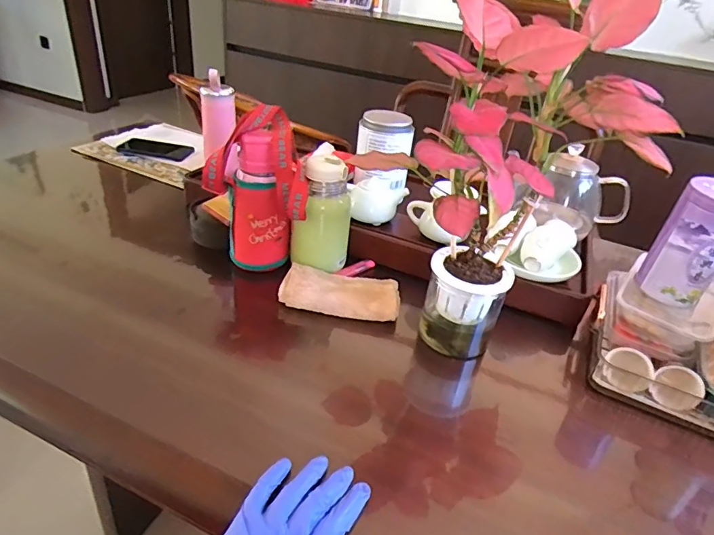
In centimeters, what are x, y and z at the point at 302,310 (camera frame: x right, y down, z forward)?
(-7.9, 6.3, 67.5)

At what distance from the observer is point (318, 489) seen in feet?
1.426

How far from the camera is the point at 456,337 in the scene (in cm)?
63.2

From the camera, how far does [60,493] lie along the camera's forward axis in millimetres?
1442

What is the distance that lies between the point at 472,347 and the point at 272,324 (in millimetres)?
351

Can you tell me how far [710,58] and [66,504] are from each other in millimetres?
2777

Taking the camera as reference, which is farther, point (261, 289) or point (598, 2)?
point (261, 289)

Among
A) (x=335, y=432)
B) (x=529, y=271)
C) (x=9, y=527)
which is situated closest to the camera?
(x=529, y=271)

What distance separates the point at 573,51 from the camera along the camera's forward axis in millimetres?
448

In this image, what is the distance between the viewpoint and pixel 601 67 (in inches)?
72.23

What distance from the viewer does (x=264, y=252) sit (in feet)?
2.422

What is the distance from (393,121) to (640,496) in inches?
28.76

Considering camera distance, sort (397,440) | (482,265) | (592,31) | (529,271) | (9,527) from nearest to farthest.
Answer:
(592,31)
(482,265)
(529,271)
(397,440)
(9,527)

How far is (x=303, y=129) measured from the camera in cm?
137.0

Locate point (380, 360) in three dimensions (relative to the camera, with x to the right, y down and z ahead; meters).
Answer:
(0.048, 0.189, 0.946)

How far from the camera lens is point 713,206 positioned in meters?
0.553

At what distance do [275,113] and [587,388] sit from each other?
588 mm

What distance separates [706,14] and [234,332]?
2.056 meters

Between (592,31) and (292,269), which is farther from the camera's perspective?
(292,269)

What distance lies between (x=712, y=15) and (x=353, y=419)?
2011mm

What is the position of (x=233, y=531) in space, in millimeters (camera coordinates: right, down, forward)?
(-110, 234, 412)

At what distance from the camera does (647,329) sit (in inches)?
24.50

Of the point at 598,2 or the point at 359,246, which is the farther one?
the point at 359,246
